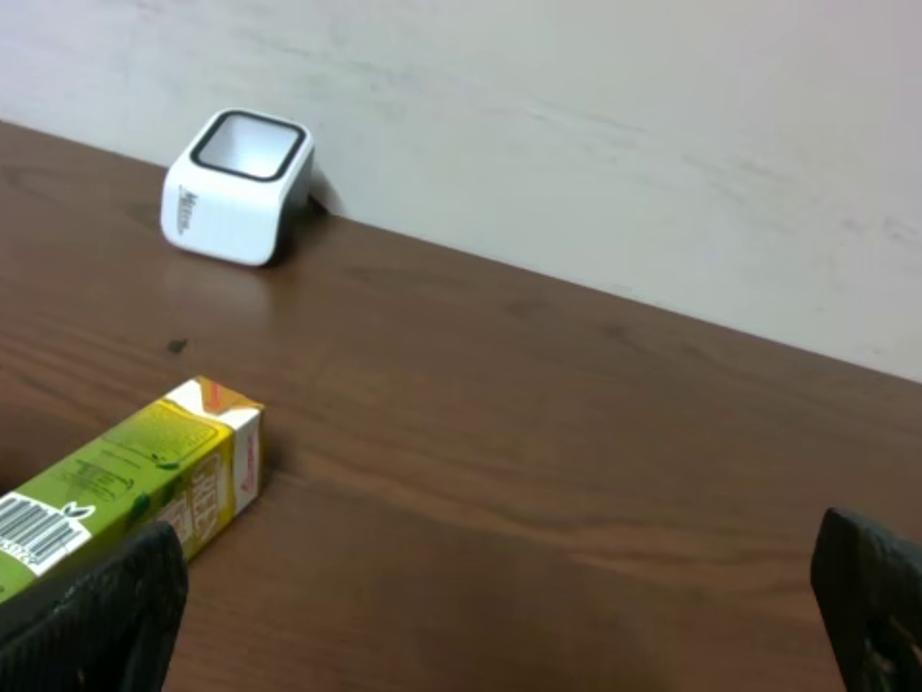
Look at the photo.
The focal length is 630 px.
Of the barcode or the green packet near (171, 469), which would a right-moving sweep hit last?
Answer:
The green packet.
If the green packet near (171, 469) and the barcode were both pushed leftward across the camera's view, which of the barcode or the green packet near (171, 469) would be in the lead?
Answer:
The barcode.
